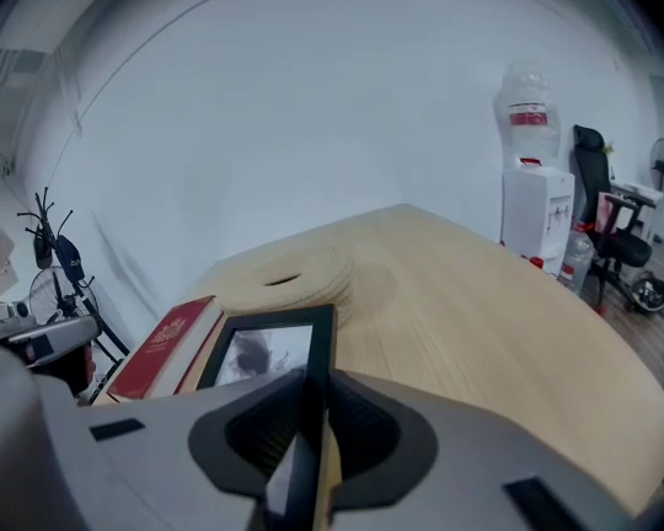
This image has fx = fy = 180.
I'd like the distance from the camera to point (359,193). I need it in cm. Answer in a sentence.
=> In camera coordinates, point (359,193) has a depth of 81 centimetres.
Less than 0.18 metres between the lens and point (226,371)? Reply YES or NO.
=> YES.
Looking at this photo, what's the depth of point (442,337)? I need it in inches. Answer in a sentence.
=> The camera sees point (442,337) at a depth of 8 inches.
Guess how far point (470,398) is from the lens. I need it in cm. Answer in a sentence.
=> Relative to the camera, point (470,398) sits at a depth of 13 centimetres.
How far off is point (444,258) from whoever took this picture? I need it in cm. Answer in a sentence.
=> The distance from the camera to point (444,258) is 35 centimetres.
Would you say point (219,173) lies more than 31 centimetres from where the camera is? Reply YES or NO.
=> YES.
